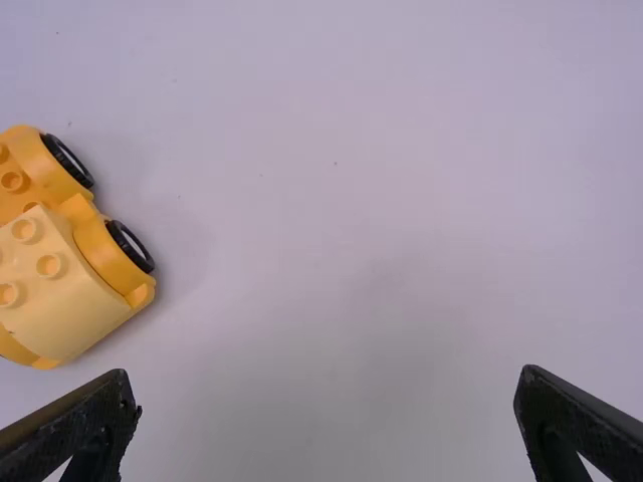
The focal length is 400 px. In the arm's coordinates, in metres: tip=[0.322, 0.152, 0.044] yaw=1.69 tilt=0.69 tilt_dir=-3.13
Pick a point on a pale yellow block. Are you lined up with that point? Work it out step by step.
Pale yellow block: at (58, 306)
Going straight down, the gripper lands at: (309, 366)
Offset right in the image: about -0.091 m
Offset up in the image: about 0.023 m
Image right, in the arm's axes = (cos(yaw), sin(yaw)) = (cos(1.69), sin(1.69)) = (-0.119, 0.993)
Image up, in the arm's axes = (-sin(yaw), cos(yaw)) = (-0.993, -0.119)
Move = offset right * image right + offset up * image up = -0.091 * (-0.119, 0.993) + 0.023 * (-0.993, -0.119) = (-0.012, -0.093) m
Target = tip + move = (0.322, 0.152) + (-0.012, -0.093) = (0.310, 0.059) m
Distance to move = sqrt((-0.012)^2 + (-0.093)^2) = 0.094 m
Lined up (within 0.02 m)? 0.094 >= 0.02, so no
